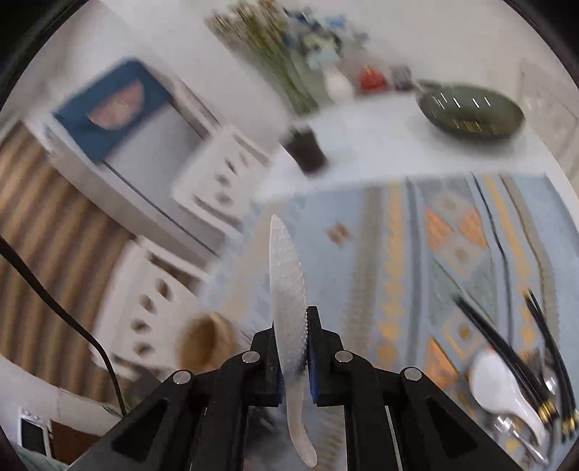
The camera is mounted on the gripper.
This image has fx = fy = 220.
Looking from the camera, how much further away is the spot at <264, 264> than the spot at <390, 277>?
14 cm.
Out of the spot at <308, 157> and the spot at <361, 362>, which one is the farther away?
The spot at <308, 157>.
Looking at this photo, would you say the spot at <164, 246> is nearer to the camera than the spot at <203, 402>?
No.
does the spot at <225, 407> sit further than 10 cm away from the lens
No.
